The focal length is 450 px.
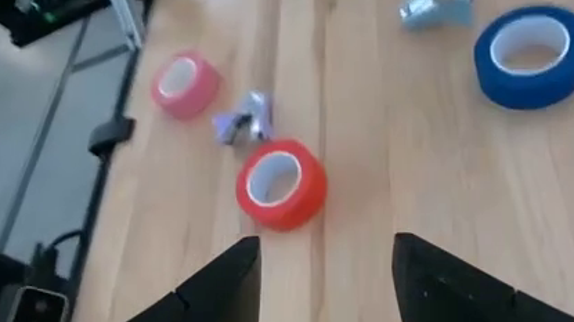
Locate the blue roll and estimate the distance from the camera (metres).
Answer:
(530, 55), 0.279 metres

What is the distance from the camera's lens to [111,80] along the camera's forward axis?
214.8 cm

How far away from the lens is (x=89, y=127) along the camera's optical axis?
2.040 m

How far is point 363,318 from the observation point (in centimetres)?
26.0

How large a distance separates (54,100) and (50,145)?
325 mm

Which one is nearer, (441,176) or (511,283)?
(511,283)

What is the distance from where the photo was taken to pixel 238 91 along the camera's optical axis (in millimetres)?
407

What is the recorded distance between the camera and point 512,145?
26.8cm

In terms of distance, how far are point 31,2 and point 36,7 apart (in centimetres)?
1.0

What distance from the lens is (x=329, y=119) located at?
0.343 meters

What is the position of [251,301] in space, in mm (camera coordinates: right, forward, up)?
(-7, 87, -28)

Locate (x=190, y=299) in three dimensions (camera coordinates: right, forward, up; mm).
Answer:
(-15, 70, -22)

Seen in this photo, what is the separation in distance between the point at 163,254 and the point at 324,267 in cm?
14.1

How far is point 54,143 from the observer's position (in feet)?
6.960

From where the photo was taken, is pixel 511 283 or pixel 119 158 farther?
pixel 119 158

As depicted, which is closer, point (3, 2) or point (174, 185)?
point (174, 185)

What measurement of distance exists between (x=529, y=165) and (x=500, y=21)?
0.093 m

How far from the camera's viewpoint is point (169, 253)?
0.354 meters
